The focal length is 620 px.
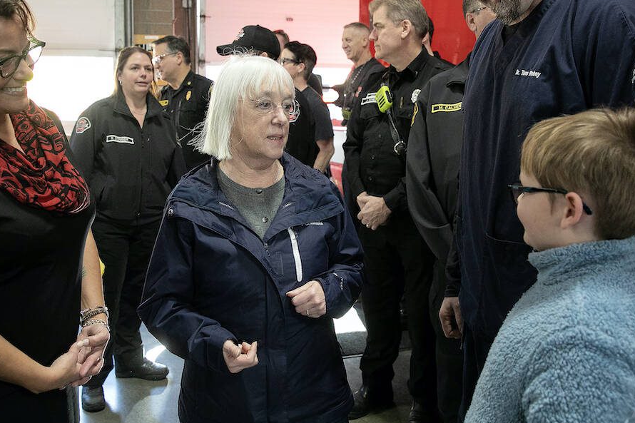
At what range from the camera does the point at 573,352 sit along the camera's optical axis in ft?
3.37

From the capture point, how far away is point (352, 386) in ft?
12.8

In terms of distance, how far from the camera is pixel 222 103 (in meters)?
2.04

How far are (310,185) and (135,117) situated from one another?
2.24m

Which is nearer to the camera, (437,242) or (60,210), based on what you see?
(60,210)

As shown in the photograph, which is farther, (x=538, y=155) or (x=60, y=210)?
(x=60, y=210)

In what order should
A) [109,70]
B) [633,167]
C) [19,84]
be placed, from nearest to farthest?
[633,167]
[19,84]
[109,70]

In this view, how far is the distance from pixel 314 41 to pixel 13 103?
24.0 ft

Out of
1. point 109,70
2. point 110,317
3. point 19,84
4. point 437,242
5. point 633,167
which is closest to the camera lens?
point 633,167

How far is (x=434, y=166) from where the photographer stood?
295 centimetres

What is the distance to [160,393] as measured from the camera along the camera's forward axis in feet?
12.8

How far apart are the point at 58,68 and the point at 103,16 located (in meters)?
0.87

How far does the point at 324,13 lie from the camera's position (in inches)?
337

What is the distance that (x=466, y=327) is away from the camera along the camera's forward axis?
1.85m

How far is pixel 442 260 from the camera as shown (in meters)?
2.93

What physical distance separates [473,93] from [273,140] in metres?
0.64

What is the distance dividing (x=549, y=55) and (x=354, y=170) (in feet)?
7.21

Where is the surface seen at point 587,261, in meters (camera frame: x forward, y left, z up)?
(1.13, -0.48, -0.09)

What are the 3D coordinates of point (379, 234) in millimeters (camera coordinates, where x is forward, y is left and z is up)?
(3440, -339, -123)

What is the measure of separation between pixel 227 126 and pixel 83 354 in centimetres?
81

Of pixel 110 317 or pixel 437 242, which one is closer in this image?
pixel 437 242

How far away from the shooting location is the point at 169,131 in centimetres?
411

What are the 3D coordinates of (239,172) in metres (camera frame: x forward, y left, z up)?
(2.02, 0.26, 0.13)
